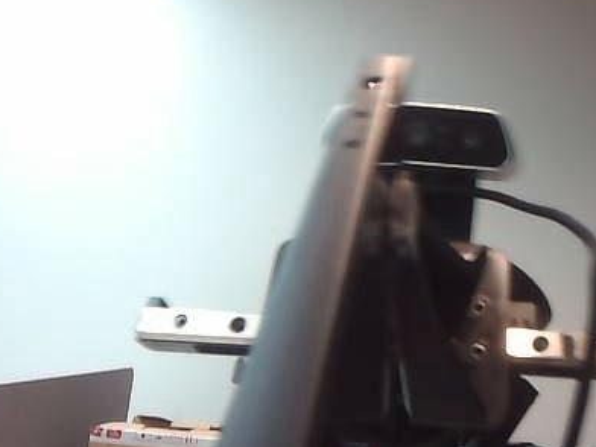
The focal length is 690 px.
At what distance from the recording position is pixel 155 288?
228.3 cm

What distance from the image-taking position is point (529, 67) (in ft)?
7.285

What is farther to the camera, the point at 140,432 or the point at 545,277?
the point at 545,277

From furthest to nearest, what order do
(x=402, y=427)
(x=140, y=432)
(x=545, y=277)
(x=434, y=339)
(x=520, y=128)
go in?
(x=520, y=128) → (x=545, y=277) → (x=140, y=432) → (x=402, y=427) → (x=434, y=339)

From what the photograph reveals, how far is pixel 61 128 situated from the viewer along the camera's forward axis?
2.400 metres

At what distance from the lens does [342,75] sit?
2311 mm

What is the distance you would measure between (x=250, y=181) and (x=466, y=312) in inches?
82.01

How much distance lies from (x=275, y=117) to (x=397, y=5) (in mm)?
568

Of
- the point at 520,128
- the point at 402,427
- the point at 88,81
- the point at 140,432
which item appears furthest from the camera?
the point at 88,81

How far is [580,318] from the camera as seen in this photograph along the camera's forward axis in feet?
6.374

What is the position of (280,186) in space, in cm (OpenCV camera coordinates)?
(-5.6, -12.1, 226.2)

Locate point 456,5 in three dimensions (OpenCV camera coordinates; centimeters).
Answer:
(53.7, -74.1, 229.9)

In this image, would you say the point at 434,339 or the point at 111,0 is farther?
the point at 111,0

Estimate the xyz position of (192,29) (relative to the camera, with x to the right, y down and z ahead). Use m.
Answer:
(-0.352, -0.655, 2.398)

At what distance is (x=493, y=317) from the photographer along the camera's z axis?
21.2cm

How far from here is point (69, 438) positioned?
163.1 centimetres

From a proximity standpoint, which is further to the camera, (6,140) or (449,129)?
(6,140)

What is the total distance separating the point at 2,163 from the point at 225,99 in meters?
0.760

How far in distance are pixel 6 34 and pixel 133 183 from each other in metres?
0.686

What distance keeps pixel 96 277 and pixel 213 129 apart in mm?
605

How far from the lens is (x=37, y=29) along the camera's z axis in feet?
8.085

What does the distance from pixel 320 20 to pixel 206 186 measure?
0.682 metres

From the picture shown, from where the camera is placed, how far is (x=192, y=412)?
218.9 cm
